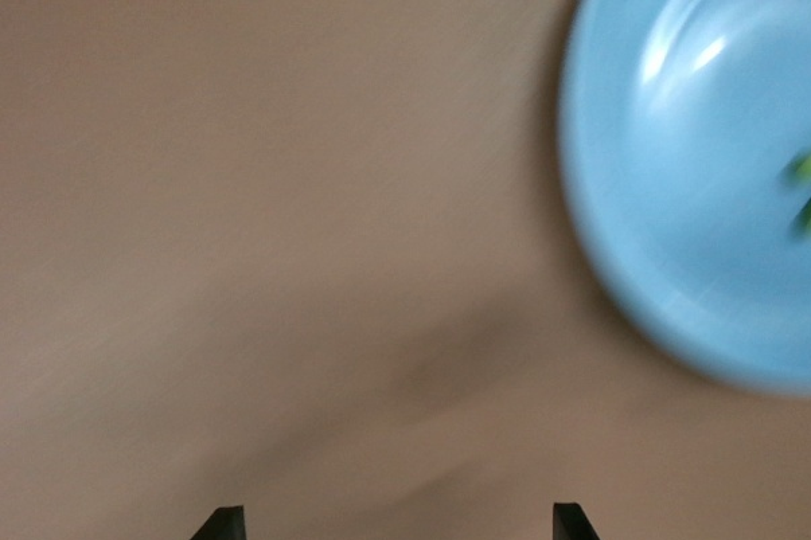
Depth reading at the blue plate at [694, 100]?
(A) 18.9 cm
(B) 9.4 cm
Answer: A
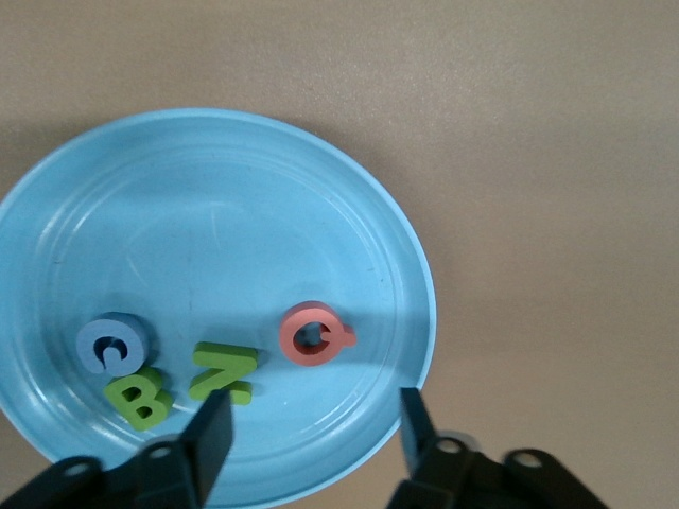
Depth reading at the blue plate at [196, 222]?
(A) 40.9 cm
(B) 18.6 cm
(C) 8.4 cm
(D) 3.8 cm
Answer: B
